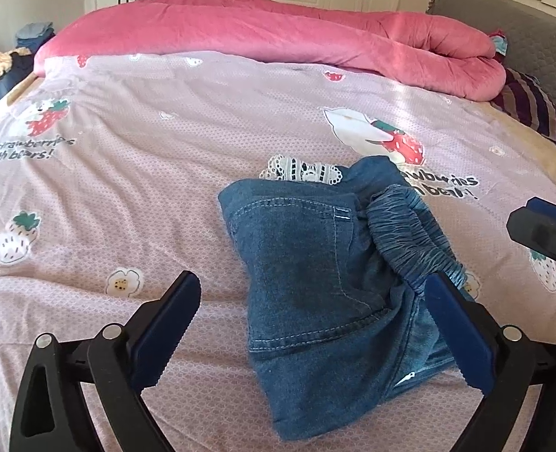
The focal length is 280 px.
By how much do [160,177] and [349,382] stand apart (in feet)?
0.84

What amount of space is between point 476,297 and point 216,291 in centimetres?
23.2

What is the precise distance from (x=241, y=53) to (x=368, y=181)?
0.47 metres

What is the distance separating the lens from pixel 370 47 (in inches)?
21.74

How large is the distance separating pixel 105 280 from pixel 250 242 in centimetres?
13.2

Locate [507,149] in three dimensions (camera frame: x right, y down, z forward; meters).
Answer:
(0.465, -0.147, 0.410)

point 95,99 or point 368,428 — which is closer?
point 368,428

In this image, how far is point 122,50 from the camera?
47.8cm

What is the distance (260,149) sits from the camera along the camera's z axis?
32.3 cm

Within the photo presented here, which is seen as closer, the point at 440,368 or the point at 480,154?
the point at 440,368

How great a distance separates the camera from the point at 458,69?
2.208 ft

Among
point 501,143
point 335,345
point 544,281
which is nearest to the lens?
point 335,345

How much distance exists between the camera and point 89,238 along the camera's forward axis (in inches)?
8.46

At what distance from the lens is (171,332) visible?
0.09 m

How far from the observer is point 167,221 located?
9.57 inches

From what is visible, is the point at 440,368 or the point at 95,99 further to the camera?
the point at 95,99

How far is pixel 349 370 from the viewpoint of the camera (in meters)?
0.13

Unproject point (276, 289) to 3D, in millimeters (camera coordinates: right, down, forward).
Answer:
(-1, 35, 151)

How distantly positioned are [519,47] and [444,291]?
170.5 cm

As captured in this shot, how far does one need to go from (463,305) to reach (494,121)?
0.77m

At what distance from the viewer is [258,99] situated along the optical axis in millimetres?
404

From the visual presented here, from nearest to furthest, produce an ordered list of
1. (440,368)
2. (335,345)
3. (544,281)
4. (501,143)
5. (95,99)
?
(335,345) < (440,368) < (544,281) < (95,99) < (501,143)

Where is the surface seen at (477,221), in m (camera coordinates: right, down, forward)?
(0.247, -0.001, 0.282)
